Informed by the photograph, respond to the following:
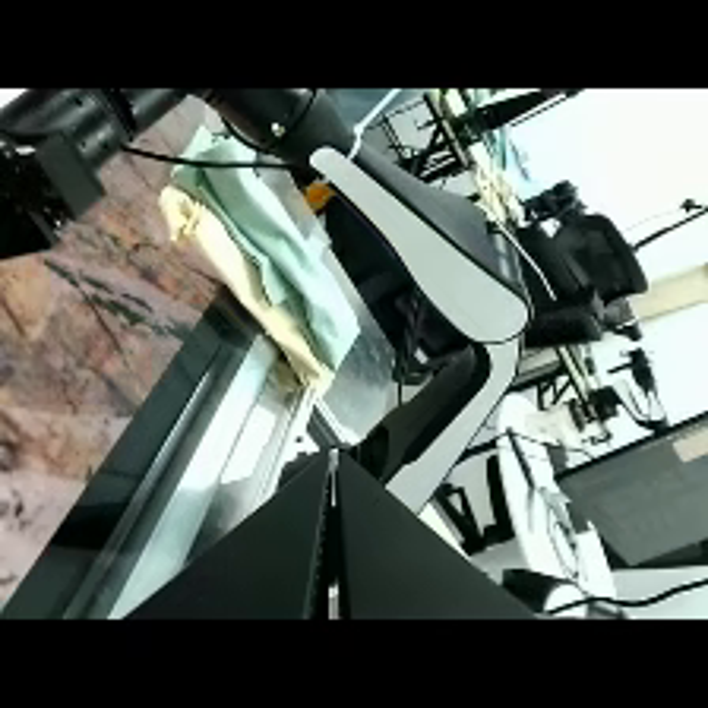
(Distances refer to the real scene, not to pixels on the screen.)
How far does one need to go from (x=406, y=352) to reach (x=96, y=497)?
4.707ft

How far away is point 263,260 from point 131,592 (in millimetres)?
432

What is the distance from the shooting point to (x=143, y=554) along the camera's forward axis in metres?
0.626

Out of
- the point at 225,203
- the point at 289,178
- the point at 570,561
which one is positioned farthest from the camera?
the point at 570,561

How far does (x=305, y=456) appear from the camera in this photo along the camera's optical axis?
0.848 m

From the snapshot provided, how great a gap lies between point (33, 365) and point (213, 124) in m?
0.533

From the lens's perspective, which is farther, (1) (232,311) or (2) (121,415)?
(1) (232,311)

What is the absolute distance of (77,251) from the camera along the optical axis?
69.3 cm

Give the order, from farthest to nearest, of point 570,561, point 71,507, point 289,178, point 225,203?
point 570,561 > point 289,178 > point 225,203 > point 71,507

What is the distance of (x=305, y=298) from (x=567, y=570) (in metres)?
1.169

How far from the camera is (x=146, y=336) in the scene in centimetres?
74.2

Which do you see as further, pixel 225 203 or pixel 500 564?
pixel 500 564

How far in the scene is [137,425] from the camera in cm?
68.6

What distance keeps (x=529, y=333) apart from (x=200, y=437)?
142.7 cm

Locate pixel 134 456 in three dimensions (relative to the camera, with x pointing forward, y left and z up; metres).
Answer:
(0.668, 0.172, -0.080)

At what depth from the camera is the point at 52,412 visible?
60.0cm

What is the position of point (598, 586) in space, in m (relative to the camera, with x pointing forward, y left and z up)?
(2.007, -0.712, -0.583)

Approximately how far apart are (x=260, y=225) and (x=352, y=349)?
0.334 metres

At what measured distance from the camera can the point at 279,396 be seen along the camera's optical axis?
0.934 metres

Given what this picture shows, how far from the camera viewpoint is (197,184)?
2.822 feet

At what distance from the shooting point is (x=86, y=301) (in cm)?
68.1

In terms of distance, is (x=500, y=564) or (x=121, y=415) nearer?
(x=121, y=415)

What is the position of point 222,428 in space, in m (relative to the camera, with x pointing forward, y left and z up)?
(0.797, 0.112, -0.065)
